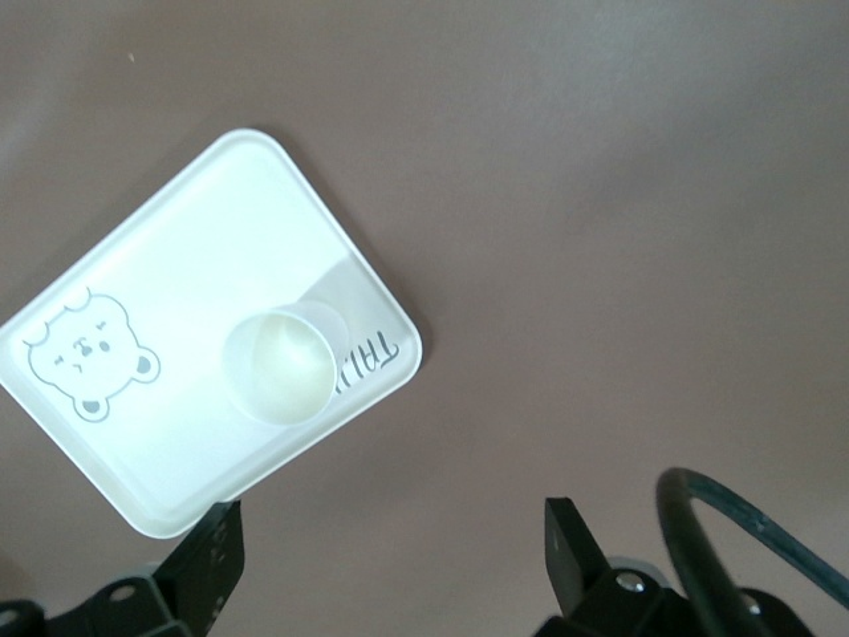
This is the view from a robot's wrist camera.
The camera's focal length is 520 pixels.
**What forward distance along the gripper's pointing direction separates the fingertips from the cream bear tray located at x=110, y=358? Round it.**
26 centimetres in the pointing direction.

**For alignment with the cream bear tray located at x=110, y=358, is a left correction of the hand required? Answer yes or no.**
yes

